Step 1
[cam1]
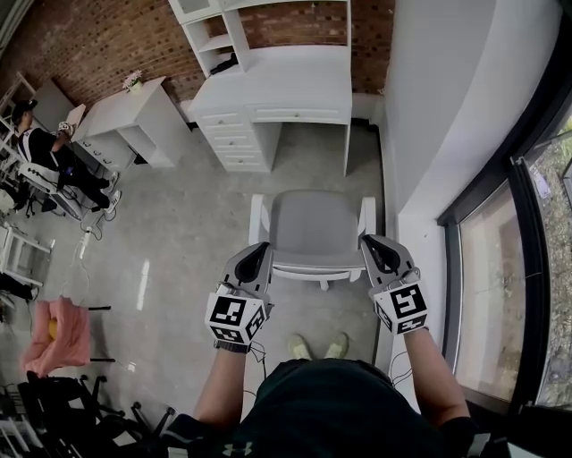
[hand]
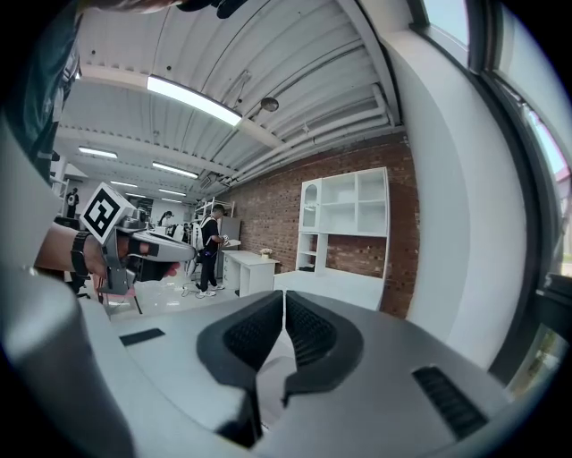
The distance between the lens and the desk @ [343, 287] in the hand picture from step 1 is 112 cm.
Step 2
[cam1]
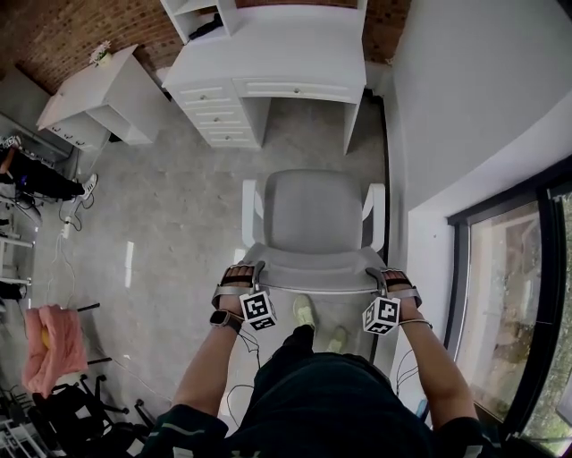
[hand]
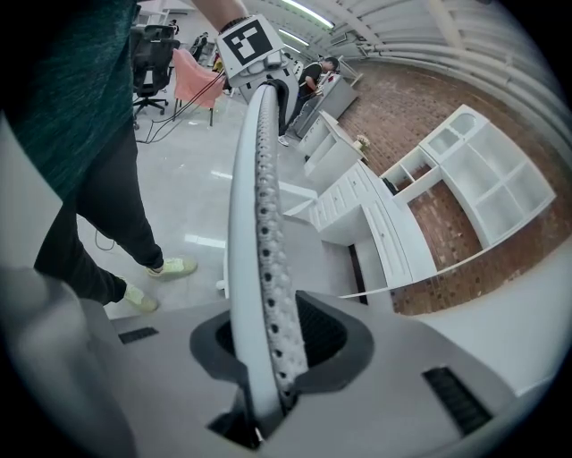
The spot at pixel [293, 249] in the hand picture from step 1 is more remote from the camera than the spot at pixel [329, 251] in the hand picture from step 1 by 41 cm.
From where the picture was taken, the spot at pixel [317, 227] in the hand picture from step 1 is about 150 cm away.
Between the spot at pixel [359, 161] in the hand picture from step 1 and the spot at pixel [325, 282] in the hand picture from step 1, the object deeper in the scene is the spot at pixel [359, 161] in the hand picture from step 1.
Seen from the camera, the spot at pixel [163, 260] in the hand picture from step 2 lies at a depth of 61 cm.
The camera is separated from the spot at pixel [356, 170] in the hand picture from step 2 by 101 cm.
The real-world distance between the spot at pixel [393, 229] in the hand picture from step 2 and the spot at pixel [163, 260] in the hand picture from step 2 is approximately 136 cm.
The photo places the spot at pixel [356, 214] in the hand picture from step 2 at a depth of 103 cm.
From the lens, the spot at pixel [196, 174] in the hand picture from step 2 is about 99 cm away.
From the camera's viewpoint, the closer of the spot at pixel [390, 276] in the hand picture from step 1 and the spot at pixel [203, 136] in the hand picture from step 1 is the spot at pixel [390, 276] in the hand picture from step 1.
